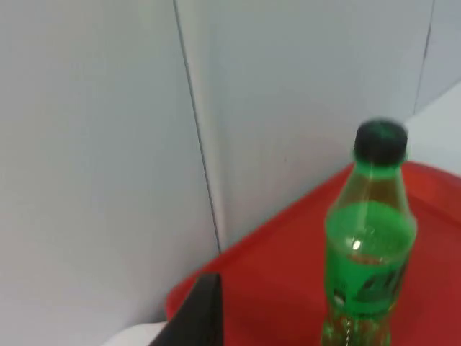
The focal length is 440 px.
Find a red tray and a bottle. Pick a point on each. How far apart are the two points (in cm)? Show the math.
Red tray: at (271, 272), depth ≈ 48.3 cm
Bottle: at (370, 225), depth ≈ 28.3 cm
Offset across the image ≈ 8.5 cm
Depth offset = 48.3 - 28.3 = 20.0 cm
Straight-line distance = √(offset across the image² + depth offset²) = √(8.5² + 20.0²) = 21.7 cm
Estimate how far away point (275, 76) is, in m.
0.434
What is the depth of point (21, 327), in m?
0.363
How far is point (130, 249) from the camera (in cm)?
40.6
